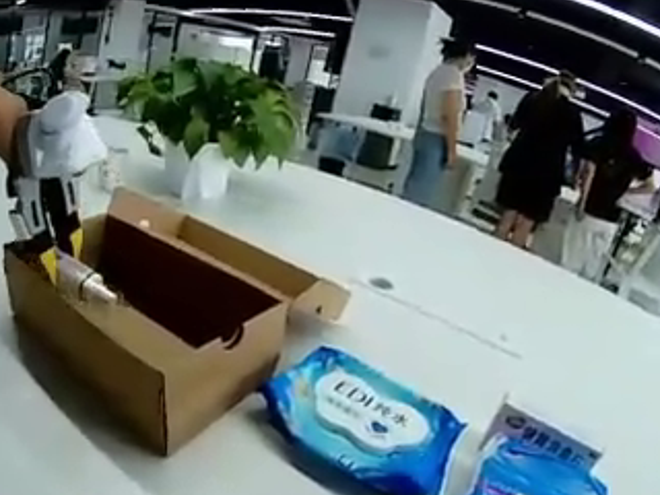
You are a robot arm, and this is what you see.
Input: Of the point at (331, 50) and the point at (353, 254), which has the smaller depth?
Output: The point at (353, 254).
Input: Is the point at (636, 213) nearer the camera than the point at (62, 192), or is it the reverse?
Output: The point at (62, 192).
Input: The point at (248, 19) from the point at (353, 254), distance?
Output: 629 centimeters.
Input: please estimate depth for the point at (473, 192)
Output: 347 centimeters.
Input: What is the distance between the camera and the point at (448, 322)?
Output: 63 centimeters.
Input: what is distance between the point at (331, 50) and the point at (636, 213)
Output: 459 centimeters.
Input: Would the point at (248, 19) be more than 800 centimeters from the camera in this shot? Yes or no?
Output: No.
